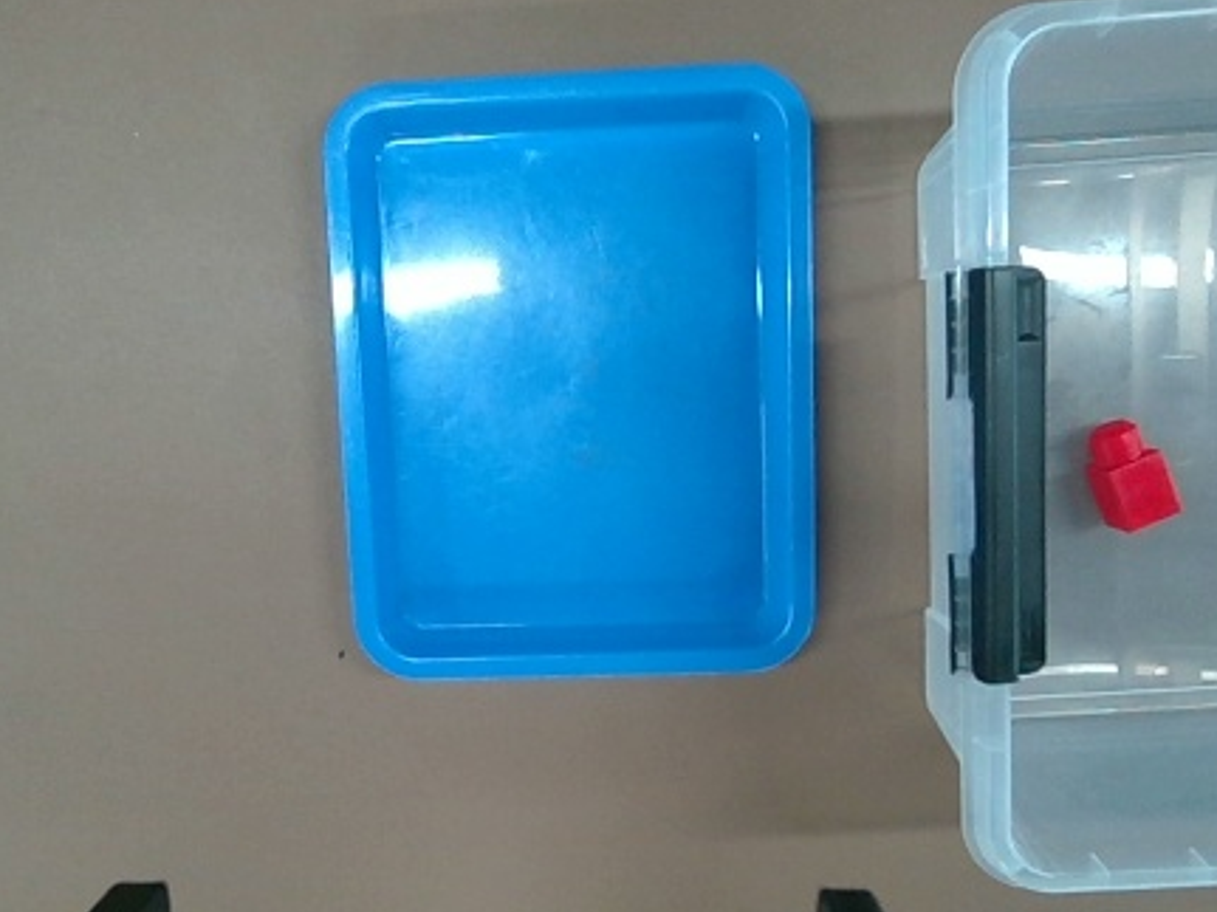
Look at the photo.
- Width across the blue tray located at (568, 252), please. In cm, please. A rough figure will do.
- Roughly 27 cm
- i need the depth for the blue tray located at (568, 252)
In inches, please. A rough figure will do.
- Roughly 25 in
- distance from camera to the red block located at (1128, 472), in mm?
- Roughly 597 mm
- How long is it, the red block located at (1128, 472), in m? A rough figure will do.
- Roughly 0.06 m
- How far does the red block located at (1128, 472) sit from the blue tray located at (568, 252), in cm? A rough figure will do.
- Roughly 33 cm
